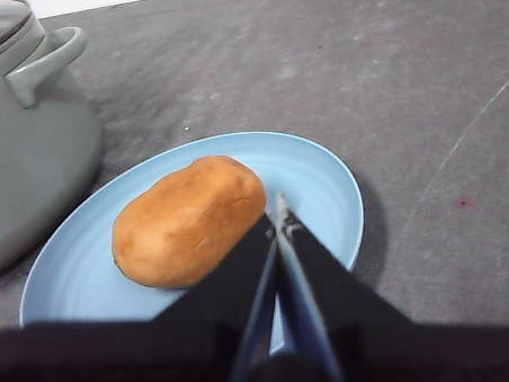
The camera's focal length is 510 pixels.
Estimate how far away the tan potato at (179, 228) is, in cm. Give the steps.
Physical size ≈ 8.8 cm
Opposite edges: (126, 275), (248, 168)
Apparent size = √((248 - 126)² + (275 - 168)²) = 162 px
Depth = focal length × physical size / apparent size = 510 × 8.8 / 162 = 27.7 cm
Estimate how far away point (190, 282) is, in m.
0.276
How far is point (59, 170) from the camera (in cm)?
35.2
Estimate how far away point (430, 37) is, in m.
0.478
